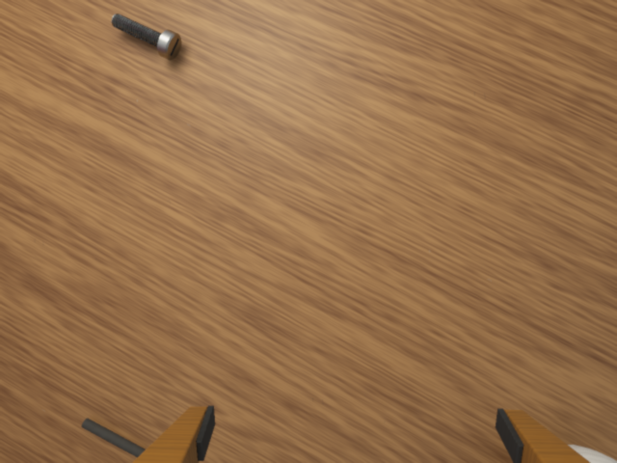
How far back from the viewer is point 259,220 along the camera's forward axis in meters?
0.265

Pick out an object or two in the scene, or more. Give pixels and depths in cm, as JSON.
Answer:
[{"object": "bolt", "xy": [150, 36], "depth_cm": 26.4}]

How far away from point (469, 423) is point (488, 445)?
14 mm

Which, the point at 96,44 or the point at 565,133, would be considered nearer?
the point at 565,133

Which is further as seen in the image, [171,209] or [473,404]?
[171,209]

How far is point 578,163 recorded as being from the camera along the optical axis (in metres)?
0.247

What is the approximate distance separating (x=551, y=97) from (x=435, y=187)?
0.076m

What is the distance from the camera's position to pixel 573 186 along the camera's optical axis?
9.71 inches

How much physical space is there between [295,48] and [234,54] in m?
0.035

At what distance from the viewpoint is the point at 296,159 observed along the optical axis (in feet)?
0.864

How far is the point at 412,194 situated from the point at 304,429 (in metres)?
0.141

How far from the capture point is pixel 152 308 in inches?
10.67

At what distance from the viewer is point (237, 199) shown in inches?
10.50

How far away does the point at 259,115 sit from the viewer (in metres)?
0.266

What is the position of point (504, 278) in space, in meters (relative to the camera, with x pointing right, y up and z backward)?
(0.103, -0.025, -0.250)

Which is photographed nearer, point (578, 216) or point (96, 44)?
point (578, 216)

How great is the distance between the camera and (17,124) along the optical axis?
0.283 m

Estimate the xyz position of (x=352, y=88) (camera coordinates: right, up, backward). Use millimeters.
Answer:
(24, 78, -261)
